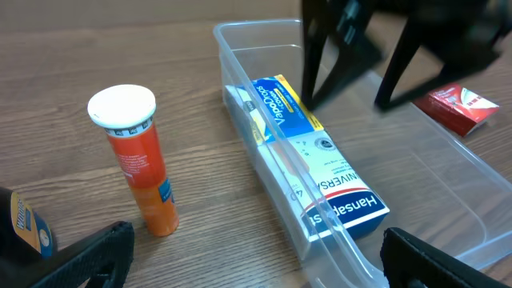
Query: Of the red box seen at (454,106) and the container seen at (122,107), which is nearer to your fingertips?
Result: The container is the nearer one.
